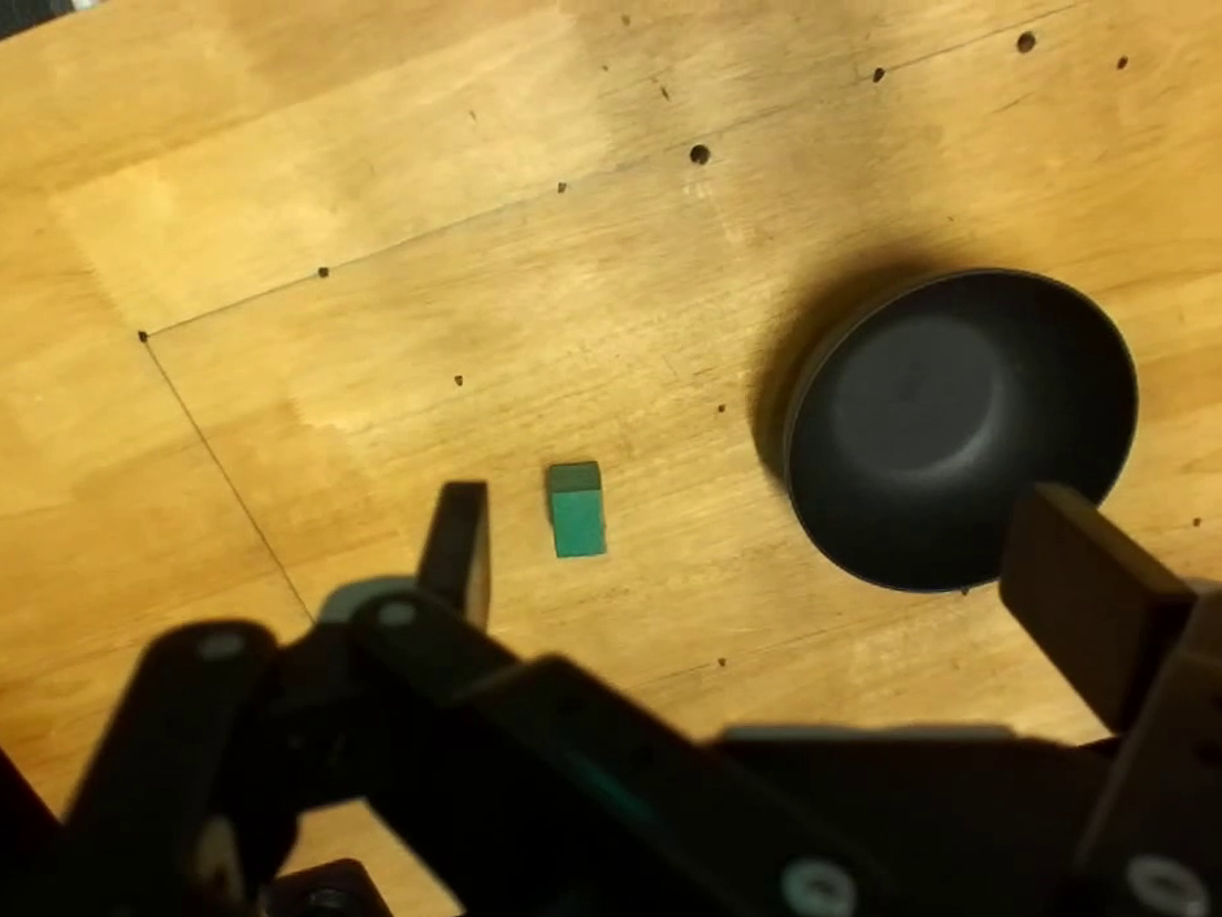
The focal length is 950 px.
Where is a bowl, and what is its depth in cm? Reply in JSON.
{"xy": [956, 416], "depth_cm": 55.1}
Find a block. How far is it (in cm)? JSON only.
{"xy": [579, 509], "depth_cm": 53.1}
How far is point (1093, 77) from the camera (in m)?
0.48
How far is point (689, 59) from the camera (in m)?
0.47
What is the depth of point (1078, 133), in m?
0.49
